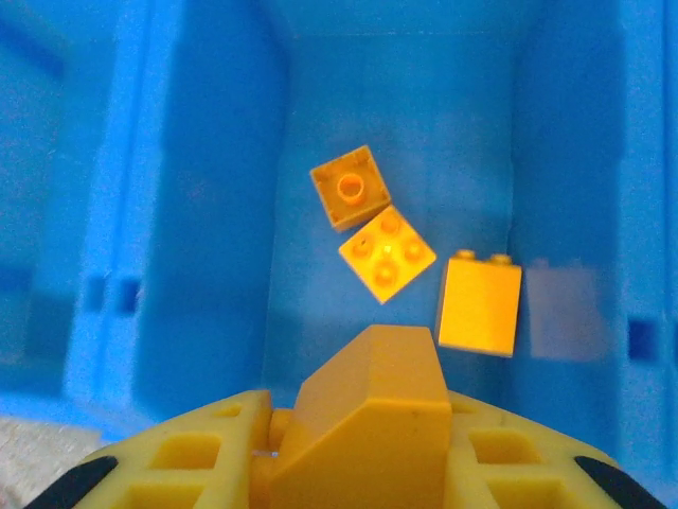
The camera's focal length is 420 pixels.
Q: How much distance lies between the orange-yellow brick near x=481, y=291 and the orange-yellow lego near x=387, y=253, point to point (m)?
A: about 0.044 metres
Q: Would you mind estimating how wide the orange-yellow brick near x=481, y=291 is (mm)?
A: about 32 millimetres
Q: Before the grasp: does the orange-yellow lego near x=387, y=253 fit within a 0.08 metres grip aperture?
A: yes
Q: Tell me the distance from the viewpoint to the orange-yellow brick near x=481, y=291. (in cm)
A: about 18.1 centimetres
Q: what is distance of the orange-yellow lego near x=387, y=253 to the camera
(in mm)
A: about 182 millimetres
